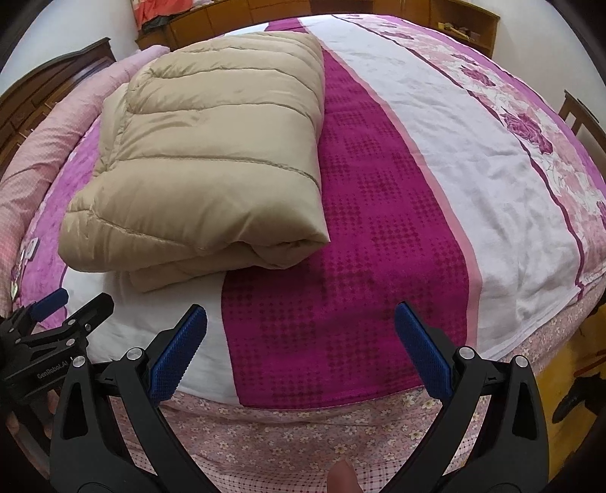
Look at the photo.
Input: Out of pixel column 294, row 237 and pixel column 381, row 196, which is closer in?
[A] pixel column 381, row 196
[B] pixel column 294, row 237
Output: B
Input: Guess how far pixel column 467, row 217 is from the lens.
[A] 16.1 cm
[B] 27.7 cm
[C] 9.4 cm
[D] 47.6 cm
Output: A
Input: How much farther from the camera is pixel column 461, row 245 than pixel column 238, row 148?
[A] 6.0 cm
[B] 4.0 cm
[C] 8.9 cm
[D] 2.7 cm
Output: B
